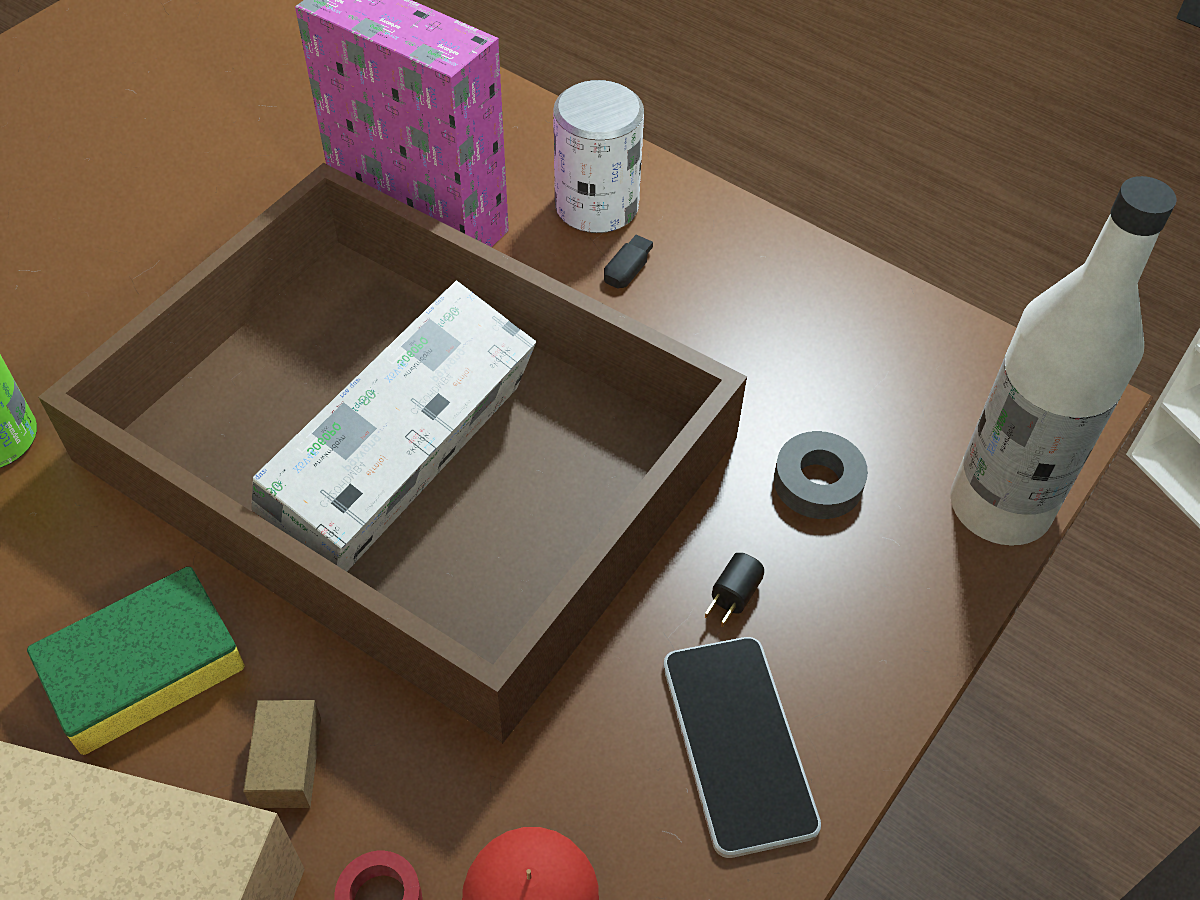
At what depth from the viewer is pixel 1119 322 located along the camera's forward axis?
76.0 centimetres

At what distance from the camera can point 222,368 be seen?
3.313 feet

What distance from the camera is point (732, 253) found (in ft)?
3.610

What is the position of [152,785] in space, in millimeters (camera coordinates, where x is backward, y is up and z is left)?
(-712, -186, 248)

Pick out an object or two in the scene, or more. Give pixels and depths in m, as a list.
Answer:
- box (393, 428): 0.881 m
- phone (740, 748): 0.822 m

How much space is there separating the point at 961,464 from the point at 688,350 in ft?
0.703

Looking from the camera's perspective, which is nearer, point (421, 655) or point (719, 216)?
point (421, 655)

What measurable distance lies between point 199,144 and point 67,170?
11.7 centimetres

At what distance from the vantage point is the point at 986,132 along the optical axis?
2506 millimetres

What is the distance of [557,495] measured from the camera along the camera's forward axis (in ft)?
3.094

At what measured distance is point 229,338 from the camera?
1.029m

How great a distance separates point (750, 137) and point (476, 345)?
1688mm

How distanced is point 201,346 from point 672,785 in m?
0.501

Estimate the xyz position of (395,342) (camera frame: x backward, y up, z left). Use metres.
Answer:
(-0.911, 0.076, 0.145)

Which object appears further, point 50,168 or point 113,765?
point 50,168

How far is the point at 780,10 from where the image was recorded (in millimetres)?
2733

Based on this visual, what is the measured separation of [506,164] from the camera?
1163 mm

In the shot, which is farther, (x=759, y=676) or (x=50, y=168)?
(x=50, y=168)
